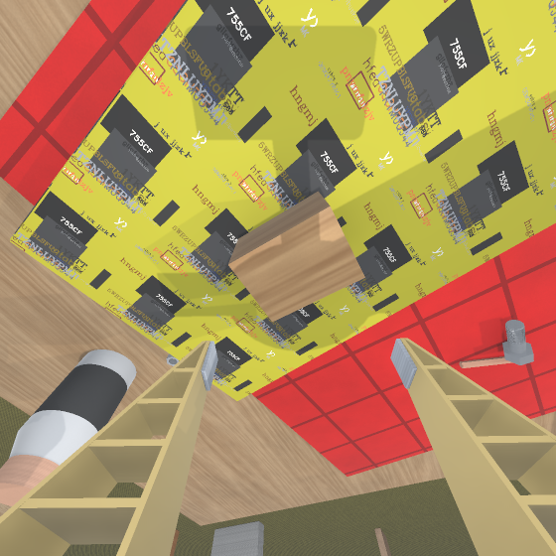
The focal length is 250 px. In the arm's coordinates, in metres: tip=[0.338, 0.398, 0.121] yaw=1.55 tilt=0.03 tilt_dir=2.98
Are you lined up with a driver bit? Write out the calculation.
Driver bit: pixel (484, 362)
Going straight down, the gripper lands at: (297, 296)
Error right in the image: about 0.151 m
Error up in the image: about -0.078 m
Image right, in the arm's axes = (cos(yaw), sin(yaw)) = (cos(1.55), sin(1.55)) = (0.021, 1.000)
Image up, in the arm's axes = (-sin(yaw), cos(yaw)) = (-1.000, 0.021)
Move = error right * image right + error up * image up = 0.151 * (0.021, 1.000) + (-0.078) * (-1.000, 0.021) = (0.081, 0.149) m
New position = tip + move = (0.338, 0.398) + (0.081, 0.149) = (0.419, 0.547) m
Length of the move = sqrt(0.081^2 + 0.149^2) = 0.170 m
Lined up (within 0.02 m)? 0.170 >= 0.02, so no
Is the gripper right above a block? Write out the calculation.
Block: pixel (295, 258)
Going straight down, the gripper lands at: (297, 296)
Error right in the image: about -0.004 m
Error up in the image: about 0.038 m
Image right, in the arm's axes = (cos(yaw), sin(yaw)) = (cos(1.55), sin(1.55)) = (0.021, 1.000)
Image up, in the arm's axes = (-sin(yaw), cos(yaw)) = (-1.000, 0.021)
Move = error right * image right + error up * image up = -0.004 * (0.021, 1.000) + 0.038 * (-1.000, 0.021) = (-0.038, -0.003) m
New position = tip + move = (0.338, 0.398) + (-0.038, -0.003) = (0.300, 0.395) m
Length of the move = sqrt((-0.038)^2 + (-0.003)^2) = 0.038 m
Lined up (within 0.02 m)? 0.038 >= 0.02, so no
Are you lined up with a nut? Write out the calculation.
Nut: pixel (172, 360)
Going straight down, the gripper lands at: (297, 296)
Error right in the image: about -0.099 m
Error up in the image: about -0.075 m
Image right, in the arm's axes = (cos(yaw), sin(yaw)) = (cos(1.55), sin(1.55)) = (0.021, 1.000)
Image up, in the arm's axes = (-sin(yaw), cos(yaw)) = (-1.000, 0.021)
Move = error right * image right + error up * image up = -0.099 * (0.021, 1.000) + (-0.075) * (-1.000, 0.021) = (0.073, -0.101) m
New position = tip + move = (0.338, 0.398) + (0.073, -0.101) = (0.411, 0.297) m
Length of the move = sqrt(0.073^2 + (-0.101)^2) = 0.125 m
Lined up (within 0.02 m)? 0.125 >= 0.02, so no
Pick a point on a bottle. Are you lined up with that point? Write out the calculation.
Bottle: pixel (66, 421)
Going straight down, the gripper lands at: (297, 296)
Error right in the image: about -0.142 m
Error up in the image: about -0.067 m
Image right, in the arm's axes = (cos(yaw), sin(yaw)) = (cos(1.55), sin(1.55)) = (0.021, 1.000)
Image up, in the arm's axes = (-sin(yaw), cos(yaw)) = (-1.000, 0.021)
Move = error right * image right + error up * image up = -0.142 * (0.021, 1.000) + (-0.067) * (-1.000, 0.021) = (0.064, -0.143) m
New position = tip + move = (0.338, 0.398) + (0.064, -0.143) = (0.402, 0.255) m
Length of the move = sqrt(0.064^2 + (-0.143)^2) = 0.157 m
Lined up (within 0.02 m)? 0.157 >= 0.02, so no
